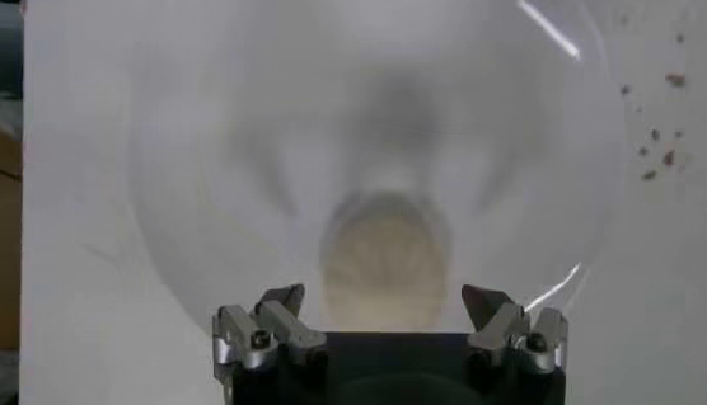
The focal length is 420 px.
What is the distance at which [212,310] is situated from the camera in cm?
28.4

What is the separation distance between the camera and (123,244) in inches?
11.15

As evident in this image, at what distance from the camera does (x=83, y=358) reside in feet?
0.939

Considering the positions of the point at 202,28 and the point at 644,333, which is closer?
the point at 202,28

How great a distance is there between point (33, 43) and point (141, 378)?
0.765 ft

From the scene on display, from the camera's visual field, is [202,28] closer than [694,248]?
Yes

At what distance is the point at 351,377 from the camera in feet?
0.463

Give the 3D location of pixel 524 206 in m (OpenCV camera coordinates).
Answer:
(0.121, 0.003, 0.291)

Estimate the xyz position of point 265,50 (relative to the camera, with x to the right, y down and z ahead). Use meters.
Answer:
(-0.058, -0.100, 0.273)

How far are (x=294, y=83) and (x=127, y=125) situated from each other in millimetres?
114

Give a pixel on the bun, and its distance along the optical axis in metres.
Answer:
(384, 257), 0.287 metres

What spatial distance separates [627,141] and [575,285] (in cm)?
11.0

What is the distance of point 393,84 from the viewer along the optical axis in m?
0.280

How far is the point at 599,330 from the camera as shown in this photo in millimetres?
301

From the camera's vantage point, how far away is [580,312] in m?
0.299

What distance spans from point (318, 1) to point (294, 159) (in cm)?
10.5

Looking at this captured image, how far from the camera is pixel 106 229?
28.1cm
